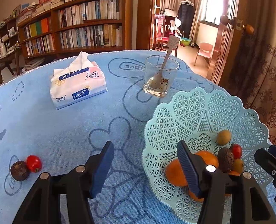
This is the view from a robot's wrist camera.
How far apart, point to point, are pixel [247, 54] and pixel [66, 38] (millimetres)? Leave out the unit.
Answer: 1660
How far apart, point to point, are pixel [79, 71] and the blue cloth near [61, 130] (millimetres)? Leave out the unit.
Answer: 133
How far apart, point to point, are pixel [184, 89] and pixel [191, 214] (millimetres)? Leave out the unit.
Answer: 272
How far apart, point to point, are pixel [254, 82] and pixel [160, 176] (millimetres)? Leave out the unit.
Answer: 849
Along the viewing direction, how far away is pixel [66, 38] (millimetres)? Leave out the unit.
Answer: 1094
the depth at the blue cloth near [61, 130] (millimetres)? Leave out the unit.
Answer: 211
